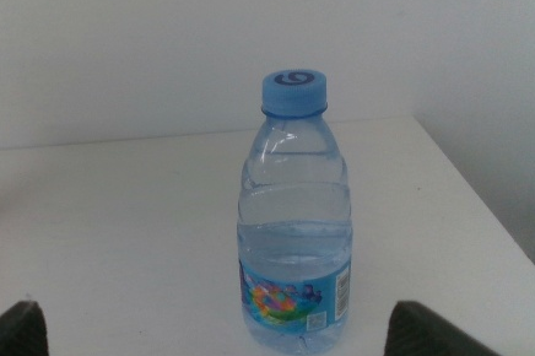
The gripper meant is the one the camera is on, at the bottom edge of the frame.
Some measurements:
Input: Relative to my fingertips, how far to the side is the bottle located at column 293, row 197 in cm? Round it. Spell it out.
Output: five centimetres right
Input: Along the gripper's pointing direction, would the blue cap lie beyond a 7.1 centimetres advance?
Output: yep
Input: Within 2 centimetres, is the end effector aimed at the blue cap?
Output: nope
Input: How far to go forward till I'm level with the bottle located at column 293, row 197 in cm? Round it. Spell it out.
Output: sixteen centimetres
